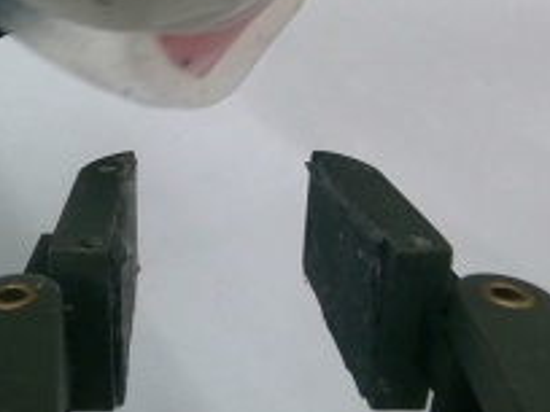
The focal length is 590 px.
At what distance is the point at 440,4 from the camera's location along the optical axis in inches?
13.17

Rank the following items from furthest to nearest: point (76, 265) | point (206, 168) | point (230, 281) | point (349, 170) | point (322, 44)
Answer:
point (322, 44) > point (206, 168) > point (230, 281) > point (349, 170) > point (76, 265)

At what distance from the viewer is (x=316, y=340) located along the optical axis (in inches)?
8.70

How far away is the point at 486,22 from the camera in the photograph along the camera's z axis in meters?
0.318

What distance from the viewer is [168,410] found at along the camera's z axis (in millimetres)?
211

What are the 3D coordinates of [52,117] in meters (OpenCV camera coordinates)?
(-0.126, -0.050, 0.316)

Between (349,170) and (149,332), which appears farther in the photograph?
(149,332)

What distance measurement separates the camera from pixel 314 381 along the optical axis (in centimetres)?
21.2

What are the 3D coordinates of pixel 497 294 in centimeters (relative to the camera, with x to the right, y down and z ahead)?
(2.6, 1.0, 7.6)

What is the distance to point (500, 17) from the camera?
32.0 centimetres

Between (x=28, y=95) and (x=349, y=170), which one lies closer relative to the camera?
(x=349, y=170)

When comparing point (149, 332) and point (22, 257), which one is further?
point (22, 257)

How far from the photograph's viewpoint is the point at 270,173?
0.272 metres

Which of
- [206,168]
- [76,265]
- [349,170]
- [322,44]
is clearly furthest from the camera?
[322,44]

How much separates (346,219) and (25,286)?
0.151ft

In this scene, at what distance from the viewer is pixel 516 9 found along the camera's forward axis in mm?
322

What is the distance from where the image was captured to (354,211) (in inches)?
3.38

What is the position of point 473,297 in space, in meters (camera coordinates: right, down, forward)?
(0.022, 0.010, 0.073)

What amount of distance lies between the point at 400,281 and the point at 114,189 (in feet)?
0.147

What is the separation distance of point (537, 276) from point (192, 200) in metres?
0.139

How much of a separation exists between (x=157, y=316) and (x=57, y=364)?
0.179m

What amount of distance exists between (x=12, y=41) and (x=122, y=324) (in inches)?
13.88
